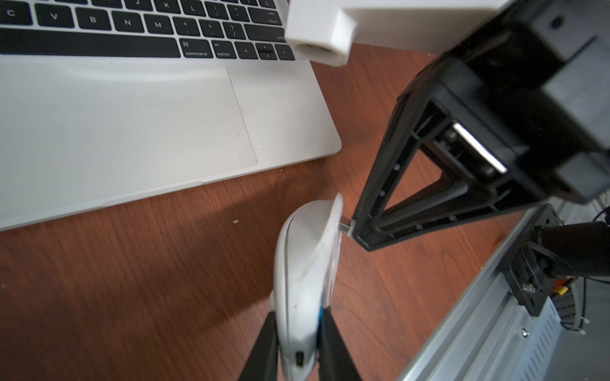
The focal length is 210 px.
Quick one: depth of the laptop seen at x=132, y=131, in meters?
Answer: 0.137
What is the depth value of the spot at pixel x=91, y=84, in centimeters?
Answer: 13.4
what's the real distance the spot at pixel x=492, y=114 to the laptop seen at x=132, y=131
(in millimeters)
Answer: 192
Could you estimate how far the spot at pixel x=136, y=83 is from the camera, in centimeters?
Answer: 14.5
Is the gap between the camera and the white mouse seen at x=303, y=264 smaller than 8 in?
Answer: yes
